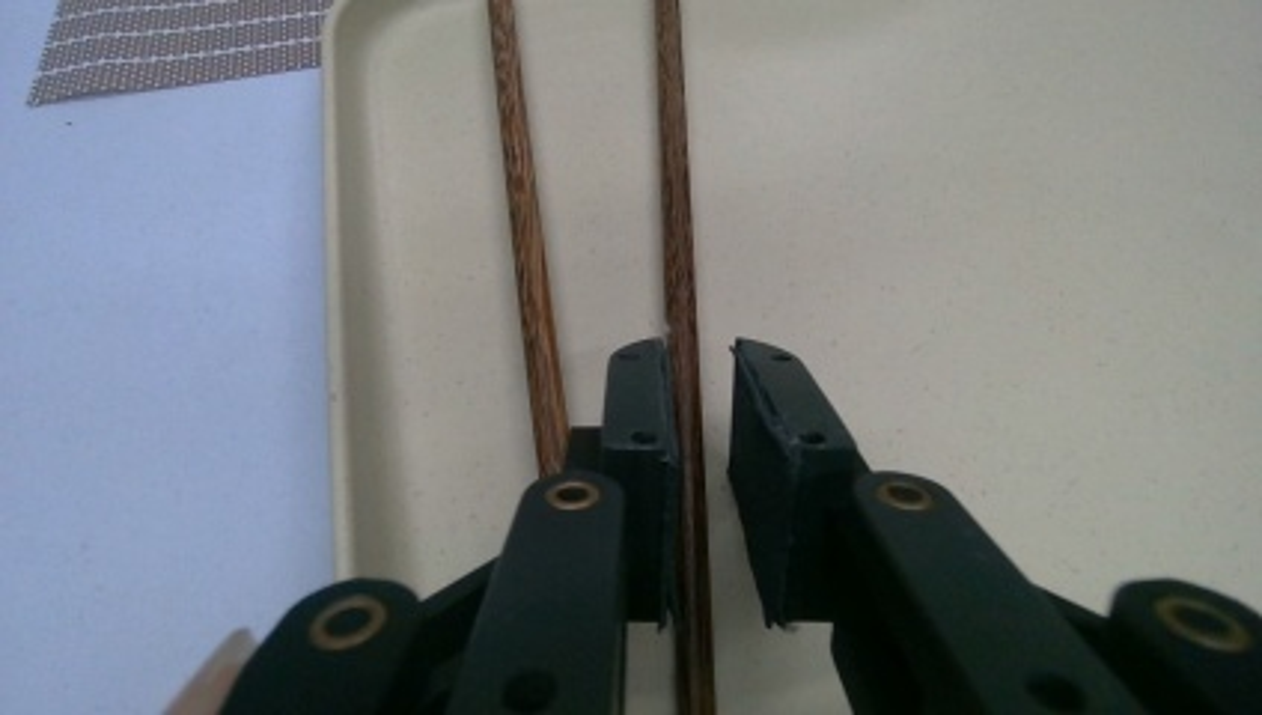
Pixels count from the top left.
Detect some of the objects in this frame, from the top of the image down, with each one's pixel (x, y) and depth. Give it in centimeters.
gray woven placemat: [93, 46], 17.7 cm
beige plastic tray: [1016, 248], 14.1 cm
brown wooden chopstick: [549, 415], 11.9 cm
brown wooden chopstick: [694, 671], 10.0 cm

